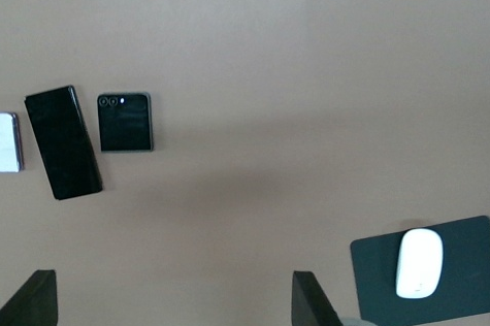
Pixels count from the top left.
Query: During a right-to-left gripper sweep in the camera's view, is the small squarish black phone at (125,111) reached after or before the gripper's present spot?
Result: After.
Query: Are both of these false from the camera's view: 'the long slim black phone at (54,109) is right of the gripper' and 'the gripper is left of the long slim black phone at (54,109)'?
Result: Yes.
